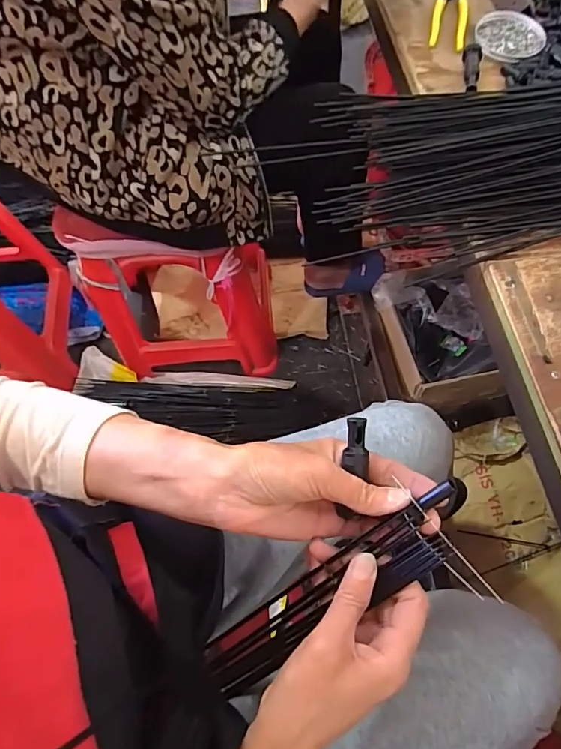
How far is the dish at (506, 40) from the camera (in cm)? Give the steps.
Opposite edges: (474, 37), (546, 37)
True size: about 9.6 cm
Size in the image = 546 - 474 = 72 px
Focal length: about 460 px
Depth = focal length * true size / size in the image = 460 * 9.6 / 72 = 61.3 cm
